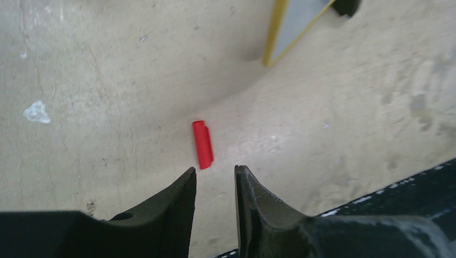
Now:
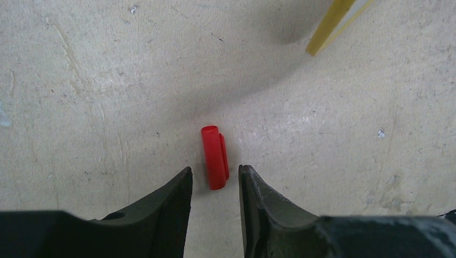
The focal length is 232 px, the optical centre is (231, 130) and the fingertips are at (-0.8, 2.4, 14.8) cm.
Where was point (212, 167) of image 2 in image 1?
[201, 152]
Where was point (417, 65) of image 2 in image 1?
[344, 75]
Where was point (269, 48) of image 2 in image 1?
[239, 64]
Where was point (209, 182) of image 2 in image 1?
[199, 163]
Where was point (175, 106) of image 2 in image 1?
[172, 106]
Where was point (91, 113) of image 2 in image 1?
[110, 112]
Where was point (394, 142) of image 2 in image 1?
[337, 131]
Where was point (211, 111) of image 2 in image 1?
[198, 110]
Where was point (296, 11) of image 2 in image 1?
[256, 39]
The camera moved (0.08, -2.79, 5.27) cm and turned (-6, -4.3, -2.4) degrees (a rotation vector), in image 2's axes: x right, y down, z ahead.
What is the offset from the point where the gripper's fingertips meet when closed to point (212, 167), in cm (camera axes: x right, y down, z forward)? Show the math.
Same point in image 1: (201, 152)
Lens distortion: small
Without the rotation = (201, 152) rotated by (6, 4.3, 2.4) degrees = (218, 127)
Shift in y = 127 − 167 = -40 px
Pixels from centre = 127 − 130 = -3 px
Depth = (focal length × move down − pixels from centre × move ahead) / shift = (232 × (-2.79) − (-3) × 5.27) / (-40) = (-647.28 − (-15.81)) / (-40) = -631.47 / (-40) = 15.8 cm
Right of the camera = (x − centre x) × depth / focal length = (212 − 231) × 15.8 / 232 = -1.3 cm
Down from the camera = (y − centre y) × depth / focal length = (167 − 130) × 15.8 / 232 = 2.5 cm
Offset = (right, down, depth) − fingertips = (-1.3, 2.5, 15.8) − (-0.8, 2.4, 14.8) = (-0.5, 0.1, 1.0) cm
If I closed now, would that point be between the fingertips? maybe
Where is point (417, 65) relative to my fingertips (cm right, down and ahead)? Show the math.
Same point in image 1: (344, 75)
Lens distortion: small
Without the rotation = (344, 75) rotated by (6, 4.3, 2.4) degrees = (373, 51)
Shift in x = 373 − 417 = -44 px
Pixels from centre = 373 − 231 = 142 px
Depth = (focal length × move right − pixels from centre × move ahead) / shift = (232 × 0.08 − 142 × 5.27) / (-44) = (18.56 − 748.34) / (-44) = -729.78 / (-44) = 16.6 cm
Right of the camera ≈ 13.5 cm
Down from the camera ≈ -4.7 cm
Offset = (right, down, depth) − fingertips = (13.5, -4.7, 16.6) − (-0.8, 2.4, 14.8) = (14.3, -7.1, 1.8) cm
If I closed now, would that point be between the fingertips? no
